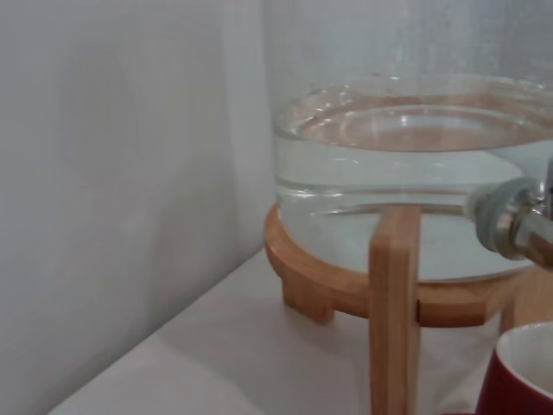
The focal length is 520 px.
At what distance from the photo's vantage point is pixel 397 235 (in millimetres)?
178

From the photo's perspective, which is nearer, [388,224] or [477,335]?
[388,224]

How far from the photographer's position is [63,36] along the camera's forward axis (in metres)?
0.277

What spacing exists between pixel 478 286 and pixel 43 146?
0.224m

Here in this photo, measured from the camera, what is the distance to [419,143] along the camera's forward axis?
0.677 feet

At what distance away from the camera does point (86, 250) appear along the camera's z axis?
318 millimetres

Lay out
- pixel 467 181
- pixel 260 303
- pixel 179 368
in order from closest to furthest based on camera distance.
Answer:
pixel 467 181
pixel 179 368
pixel 260 303

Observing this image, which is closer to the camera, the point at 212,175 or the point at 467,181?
the point at 467,181

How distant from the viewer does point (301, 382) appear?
0.309 metres

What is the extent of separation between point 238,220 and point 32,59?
0.676 ft

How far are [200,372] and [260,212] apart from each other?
0.543 feet

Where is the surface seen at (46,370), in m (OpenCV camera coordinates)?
(-0.132, 0.095, 0.312)

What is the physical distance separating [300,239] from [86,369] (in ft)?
0.585

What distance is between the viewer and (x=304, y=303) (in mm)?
358

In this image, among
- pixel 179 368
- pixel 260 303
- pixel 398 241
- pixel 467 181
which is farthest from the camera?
pixel 260 303

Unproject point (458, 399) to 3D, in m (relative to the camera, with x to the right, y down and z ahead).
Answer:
(0.102, 0.104, 0.289)

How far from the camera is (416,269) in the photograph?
7.83 inches

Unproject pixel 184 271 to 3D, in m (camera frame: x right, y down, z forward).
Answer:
(-0.064, 0.046, 0.390)

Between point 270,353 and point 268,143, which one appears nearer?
point 270,353

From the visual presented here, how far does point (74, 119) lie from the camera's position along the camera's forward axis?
0.959 ft

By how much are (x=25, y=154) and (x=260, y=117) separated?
196mm

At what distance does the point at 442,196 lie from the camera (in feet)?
0.681

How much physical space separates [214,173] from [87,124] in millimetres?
115
